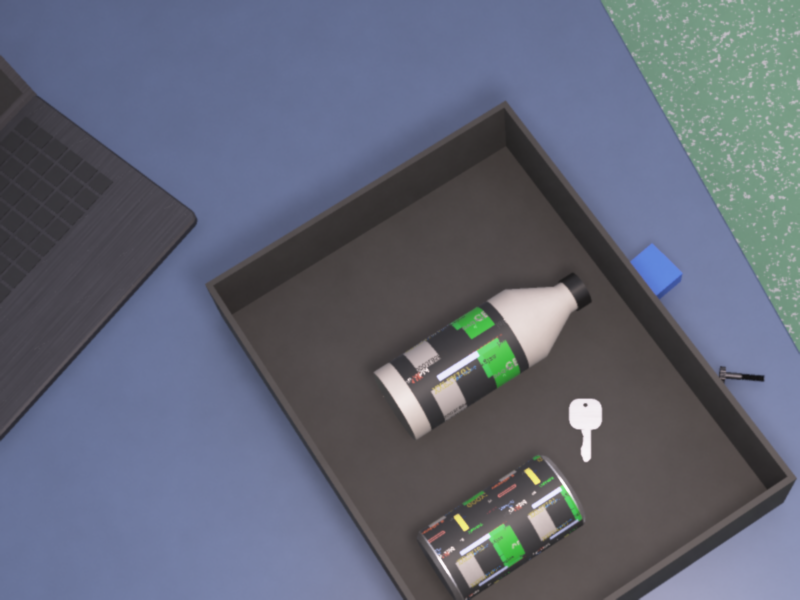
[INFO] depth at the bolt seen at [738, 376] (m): 1.33
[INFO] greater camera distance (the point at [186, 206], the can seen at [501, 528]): point at [186, 206]
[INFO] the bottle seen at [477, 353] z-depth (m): 1.30
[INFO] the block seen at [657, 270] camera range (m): 1.36
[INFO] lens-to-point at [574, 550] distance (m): 1.30
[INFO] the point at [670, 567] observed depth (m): 1.23
